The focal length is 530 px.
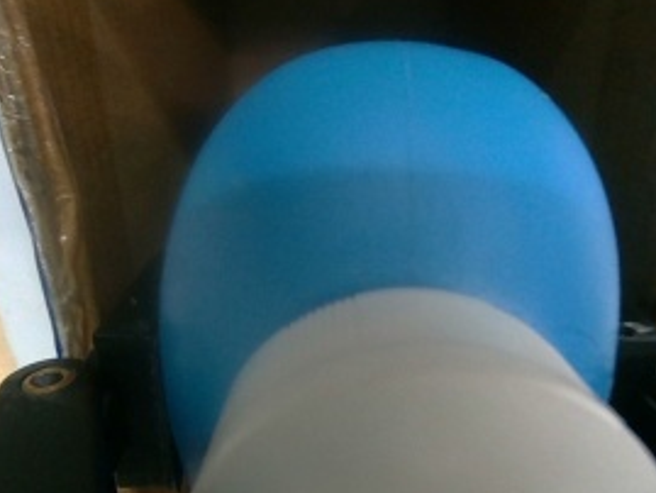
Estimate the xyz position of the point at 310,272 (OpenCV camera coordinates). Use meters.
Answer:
(-0.002, 0.004, 0.072)

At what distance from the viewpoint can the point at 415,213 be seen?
0.233ft

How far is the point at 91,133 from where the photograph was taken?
81 millimetres

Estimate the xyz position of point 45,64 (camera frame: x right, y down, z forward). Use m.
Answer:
(-0.038, -0.024, 0.069)

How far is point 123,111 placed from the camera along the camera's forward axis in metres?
0.094

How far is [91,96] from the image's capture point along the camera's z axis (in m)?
0.081

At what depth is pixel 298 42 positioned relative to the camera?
0.217 metres

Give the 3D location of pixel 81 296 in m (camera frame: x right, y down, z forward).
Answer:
(-0.037, 0.008, 0.078)

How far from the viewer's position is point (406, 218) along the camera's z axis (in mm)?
71

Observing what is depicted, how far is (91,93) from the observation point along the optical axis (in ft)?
0.266

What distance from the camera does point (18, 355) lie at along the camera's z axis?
11.01 inches

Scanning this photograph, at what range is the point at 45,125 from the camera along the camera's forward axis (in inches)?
2.74
